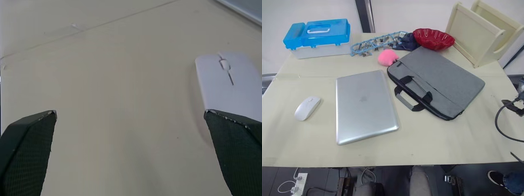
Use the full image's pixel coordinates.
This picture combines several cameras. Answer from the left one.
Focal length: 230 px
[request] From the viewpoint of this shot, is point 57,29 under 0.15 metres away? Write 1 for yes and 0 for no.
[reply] 0
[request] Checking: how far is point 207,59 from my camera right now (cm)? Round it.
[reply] It's roughly 28 centimetres from the lens.
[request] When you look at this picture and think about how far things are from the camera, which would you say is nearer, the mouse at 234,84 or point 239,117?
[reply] point 239,117
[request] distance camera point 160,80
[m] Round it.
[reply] That's 0.27 metres.
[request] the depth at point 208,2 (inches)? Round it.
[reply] Estimated at 14 inches.
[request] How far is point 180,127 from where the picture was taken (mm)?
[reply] Somewhere near 232 millimetres.
